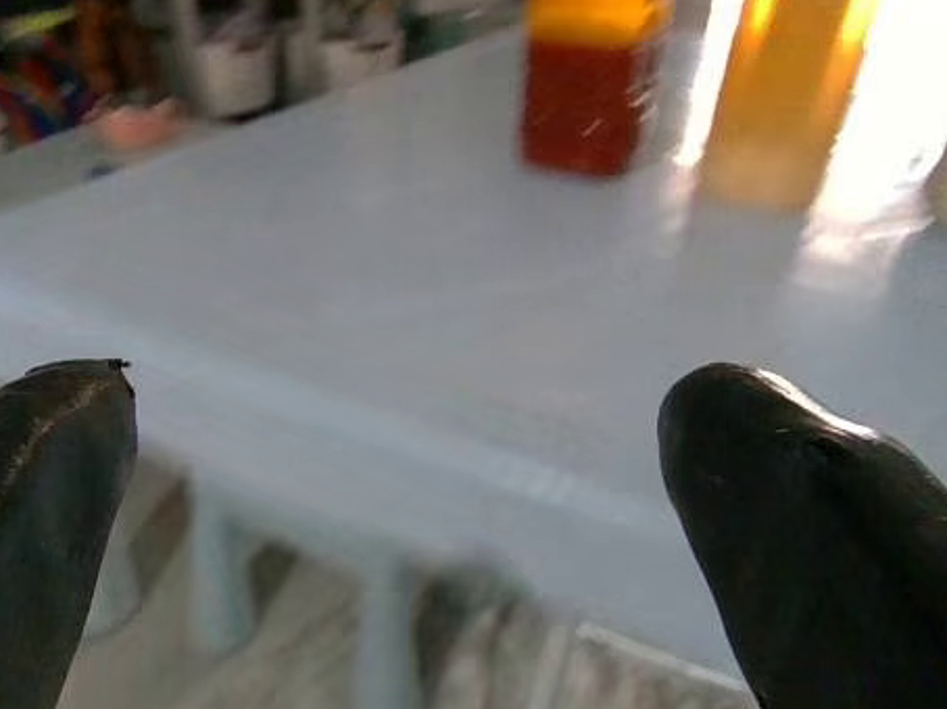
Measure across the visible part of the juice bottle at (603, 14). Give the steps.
Physical size ~ 5.7 cm
Edge pixels: (526, 7), (655, 19)
Apparent size = sqrt((655 - 526)**2 + (19 - 7)**2) = 130 px
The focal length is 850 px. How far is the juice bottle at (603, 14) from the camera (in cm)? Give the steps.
Distance = focal length * physical size / apparent size = 850 * 5.7 / 130 = 37.3 cm
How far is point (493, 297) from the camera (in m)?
0.298
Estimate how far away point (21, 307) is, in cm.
29.0
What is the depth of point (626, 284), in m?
0.309
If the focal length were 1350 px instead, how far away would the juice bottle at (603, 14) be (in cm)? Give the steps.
Distance = focal length * physical size / apparent size = 1350 * 5.7 / 130 = 59.2 cm
